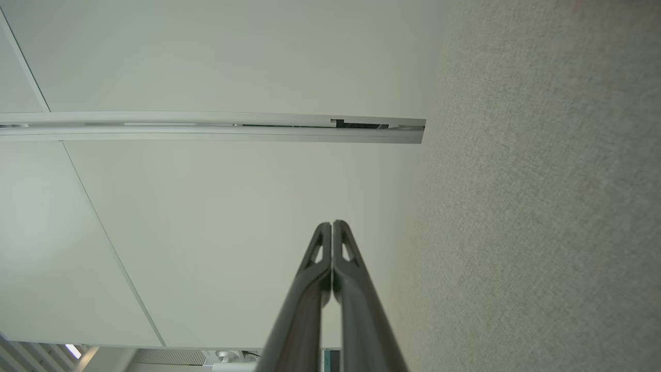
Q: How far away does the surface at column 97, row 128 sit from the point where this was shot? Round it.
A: 58 centimeters
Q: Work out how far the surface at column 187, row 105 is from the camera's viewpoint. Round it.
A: 57 centimeters
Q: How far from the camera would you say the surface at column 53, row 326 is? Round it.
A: 89 centimeters
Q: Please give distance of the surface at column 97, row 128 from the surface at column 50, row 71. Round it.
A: 15 centimeters
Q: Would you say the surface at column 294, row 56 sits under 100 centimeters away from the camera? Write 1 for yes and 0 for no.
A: 1
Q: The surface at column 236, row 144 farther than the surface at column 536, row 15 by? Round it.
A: 44 centimeters
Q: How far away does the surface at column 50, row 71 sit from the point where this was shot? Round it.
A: 53 centimeters
